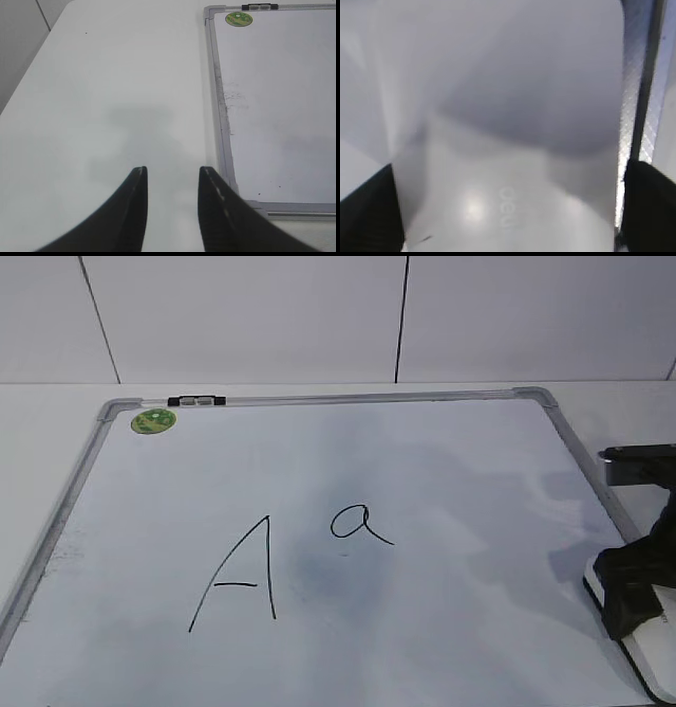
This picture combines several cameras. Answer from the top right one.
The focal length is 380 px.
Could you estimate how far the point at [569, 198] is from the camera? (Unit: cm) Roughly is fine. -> Around 11 cm
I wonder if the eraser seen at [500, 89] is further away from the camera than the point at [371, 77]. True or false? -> False
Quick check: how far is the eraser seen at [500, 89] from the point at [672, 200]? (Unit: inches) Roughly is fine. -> Around 2 in
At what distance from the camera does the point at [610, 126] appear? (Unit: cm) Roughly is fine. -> Around 10 cm
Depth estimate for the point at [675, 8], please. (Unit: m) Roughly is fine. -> Around 0.13 m
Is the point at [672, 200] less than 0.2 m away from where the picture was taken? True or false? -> True
